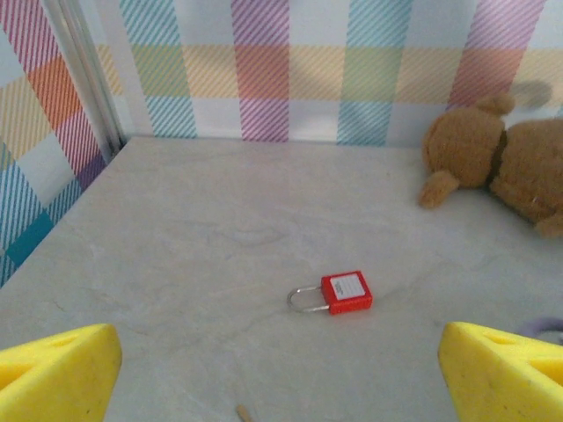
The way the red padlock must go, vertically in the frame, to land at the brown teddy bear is up.
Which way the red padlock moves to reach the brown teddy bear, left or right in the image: right.
